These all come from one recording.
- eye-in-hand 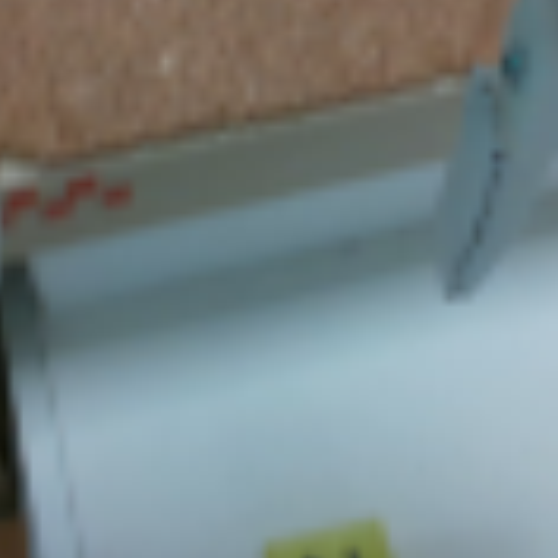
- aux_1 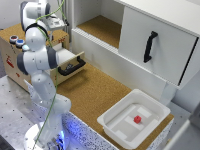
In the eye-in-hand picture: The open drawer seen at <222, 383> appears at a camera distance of 33.2 cm.
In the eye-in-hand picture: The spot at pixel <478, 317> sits 34.9 cm from the camera.
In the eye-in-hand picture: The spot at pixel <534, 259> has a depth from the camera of 36.1 cm.
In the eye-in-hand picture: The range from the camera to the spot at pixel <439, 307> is 35.0 cm.
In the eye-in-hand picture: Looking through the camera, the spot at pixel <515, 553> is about 30.9 cm away.
